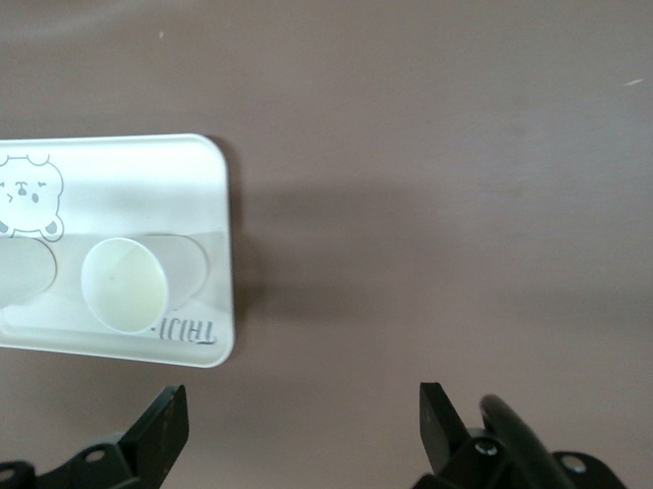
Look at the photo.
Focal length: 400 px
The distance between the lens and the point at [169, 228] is 37.7 centimeters.
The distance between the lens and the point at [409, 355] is 34.9 centimeters.
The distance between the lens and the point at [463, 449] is 10.4 centimeters.
